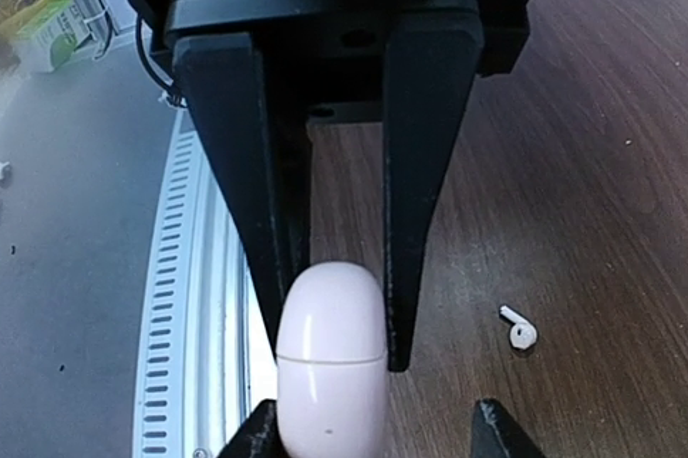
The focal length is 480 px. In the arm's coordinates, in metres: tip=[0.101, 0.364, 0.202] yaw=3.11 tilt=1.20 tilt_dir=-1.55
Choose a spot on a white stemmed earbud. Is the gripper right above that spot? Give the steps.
White stemmed earbud: at (525, 334)
Going straight down, the gripper lands at: (379, 426)
Offset right in the image ≈ 0.068 m
Offset up in the image ≈ 0.096 m
Image right, in the arm's axes = (cos(yaw), sin(yaw)) = (cos(3.11), sin(3.11)) = (-1.000, 0.032)
Image up, in the arm's axes = (-sin(yaw), cos(yaw)) = (-0.032, -1.000)
Move = offset right × image right + offset up × image up = 0.068 × (-1.000, 0.032) + 0.096 × (-0.032, -1.000) = (-0.071, -0.094) m
Target = tip + move = (0.101, 0.364) + (-0.071, -0.094) = (0.030, 0.270) m
Length of the move = √((-0.071)² + (-0.094)²) = 0.118 m
Lined up (within 0.02 m)? 0.118 ≥ 0.02, so no
